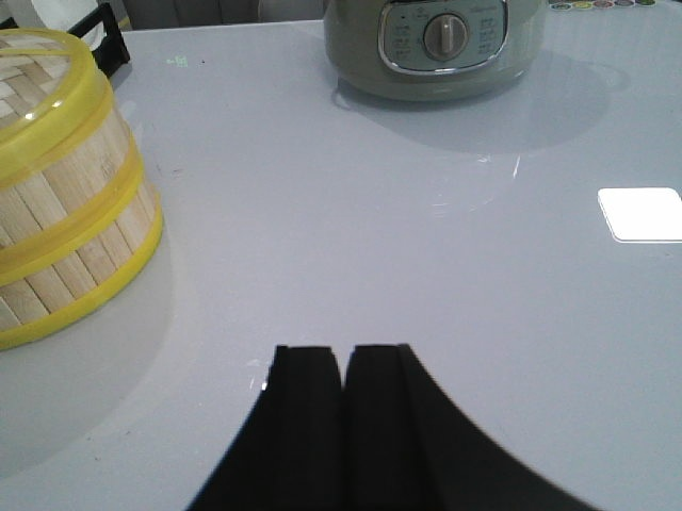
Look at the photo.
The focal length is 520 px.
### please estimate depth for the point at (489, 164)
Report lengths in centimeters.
48.7 cm

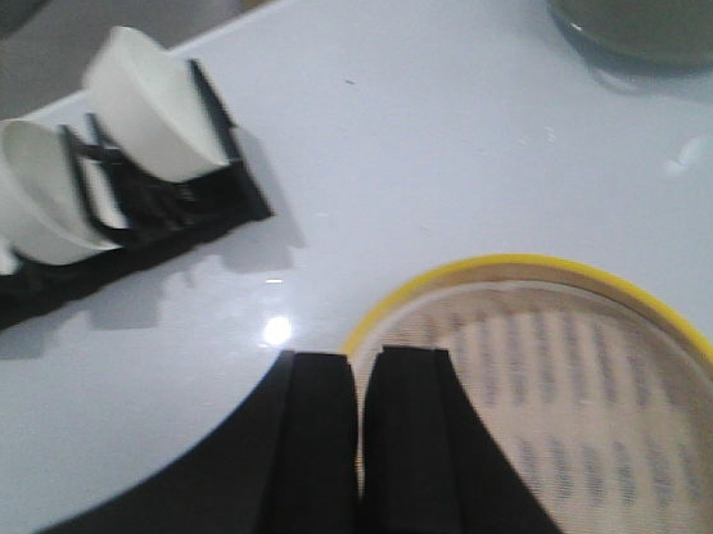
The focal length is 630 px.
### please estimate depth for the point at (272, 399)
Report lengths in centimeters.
9.6 cm

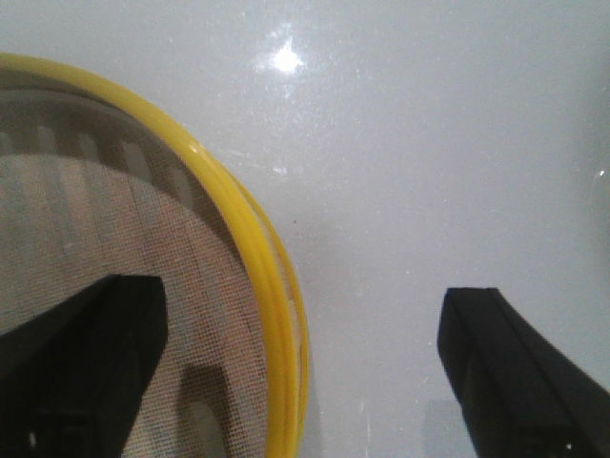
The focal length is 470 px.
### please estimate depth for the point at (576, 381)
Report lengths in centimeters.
7.7 cm

